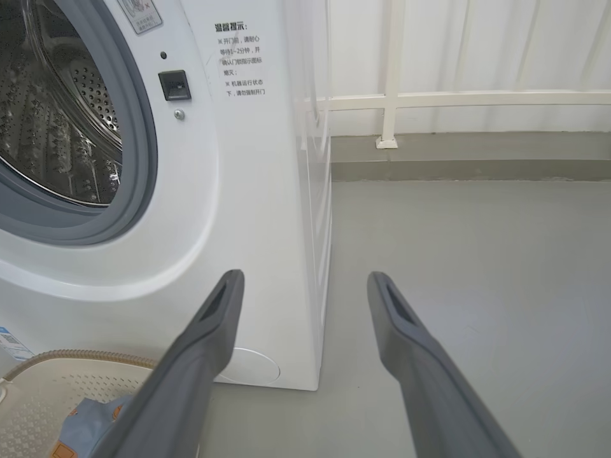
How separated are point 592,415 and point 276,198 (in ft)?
1.754

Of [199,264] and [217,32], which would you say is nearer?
[217,32]

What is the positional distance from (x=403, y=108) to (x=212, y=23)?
3.346 ft

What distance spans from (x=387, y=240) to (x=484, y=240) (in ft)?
0.733

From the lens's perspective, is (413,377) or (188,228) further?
(188,228)

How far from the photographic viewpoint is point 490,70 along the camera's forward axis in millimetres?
969

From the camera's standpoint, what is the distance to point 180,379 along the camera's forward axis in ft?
0.205

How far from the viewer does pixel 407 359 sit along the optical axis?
8.0cm

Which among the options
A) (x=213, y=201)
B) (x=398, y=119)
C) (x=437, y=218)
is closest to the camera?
(x=213, y=201)

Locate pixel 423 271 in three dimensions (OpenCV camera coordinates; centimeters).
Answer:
(25.2, 9.1, 68.6)

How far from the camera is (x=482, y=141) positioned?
106.0cm

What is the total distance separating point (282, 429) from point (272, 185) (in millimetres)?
368

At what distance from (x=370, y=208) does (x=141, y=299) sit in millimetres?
655

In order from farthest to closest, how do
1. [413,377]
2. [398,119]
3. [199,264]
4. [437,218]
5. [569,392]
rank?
[398,119] > [437,218] > [569,392] > [199,264] > [413,377]

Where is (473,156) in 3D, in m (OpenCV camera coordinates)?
(0.513, -0.223, 0.977)

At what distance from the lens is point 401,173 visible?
1.010 metres

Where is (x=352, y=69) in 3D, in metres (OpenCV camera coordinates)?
(0.149, -0.504, 0.996)

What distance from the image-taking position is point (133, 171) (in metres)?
0.286

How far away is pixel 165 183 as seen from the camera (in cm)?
29.7

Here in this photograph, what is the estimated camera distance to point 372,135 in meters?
1.134

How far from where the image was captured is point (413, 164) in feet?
3.245

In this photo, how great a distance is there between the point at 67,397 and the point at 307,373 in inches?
14.32

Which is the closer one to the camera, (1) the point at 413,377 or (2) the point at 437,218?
(1) the point at 413,377
